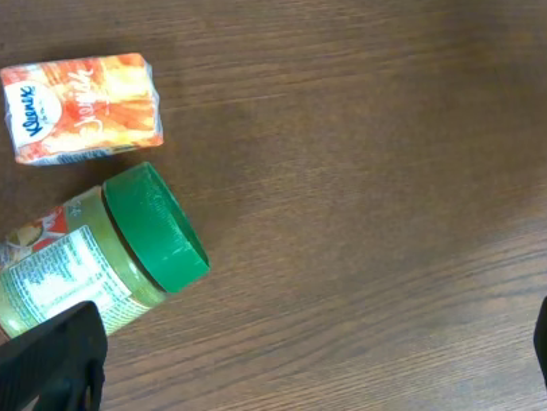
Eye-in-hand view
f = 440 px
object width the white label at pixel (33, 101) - 27mm.
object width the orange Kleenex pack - 54mm.
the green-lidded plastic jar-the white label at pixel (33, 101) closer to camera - The green-lidded plastic jar.
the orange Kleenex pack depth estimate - 237mm.
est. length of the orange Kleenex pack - 80mm.
